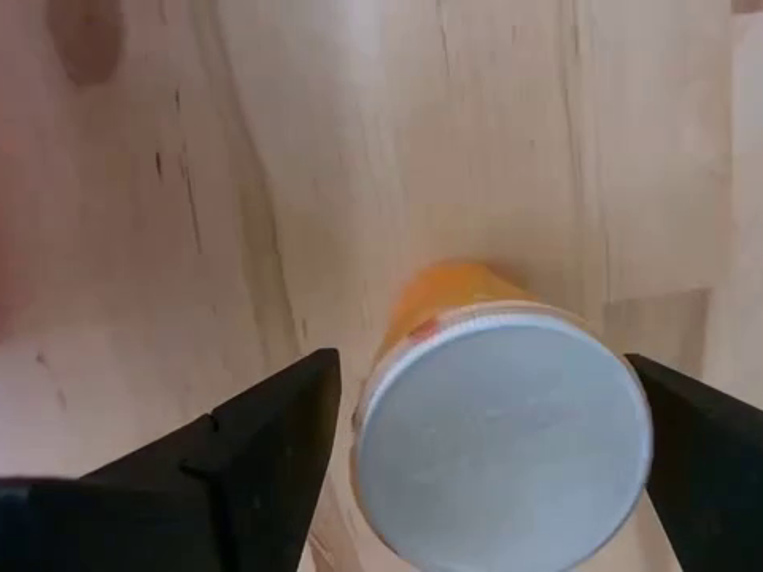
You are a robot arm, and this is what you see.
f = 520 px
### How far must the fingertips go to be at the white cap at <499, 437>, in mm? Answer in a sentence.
Measured at the fingertips, my distance to the white cap at <499, 437> is 34 millimetres.

